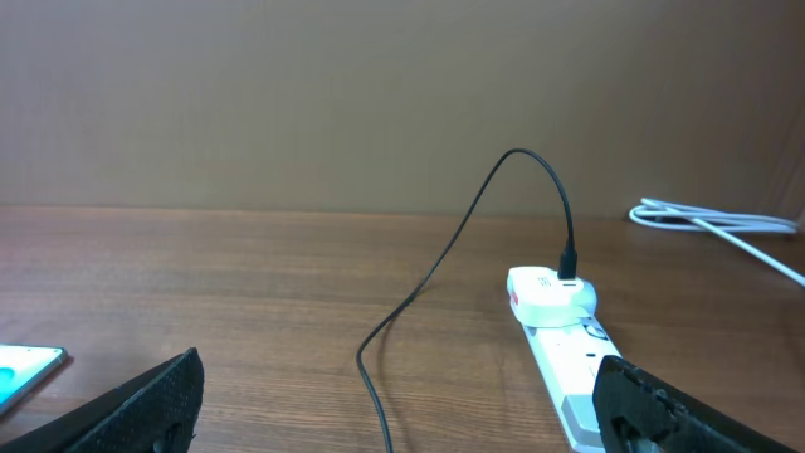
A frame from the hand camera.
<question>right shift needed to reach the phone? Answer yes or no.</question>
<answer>no</answer>
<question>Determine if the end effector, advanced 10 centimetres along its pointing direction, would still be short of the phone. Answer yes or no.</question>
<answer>yes</answer>
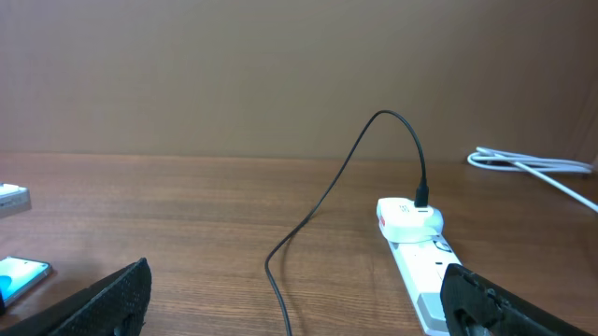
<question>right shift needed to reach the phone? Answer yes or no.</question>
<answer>no</answer>
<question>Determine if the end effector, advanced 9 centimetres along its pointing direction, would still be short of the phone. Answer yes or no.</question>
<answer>yes</answer>
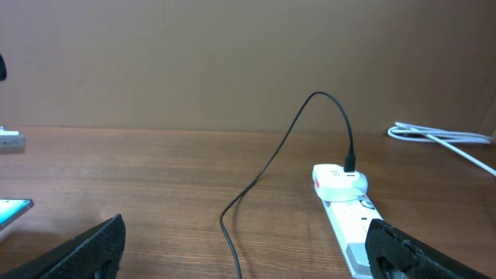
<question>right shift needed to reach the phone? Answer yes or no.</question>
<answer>no</answer>
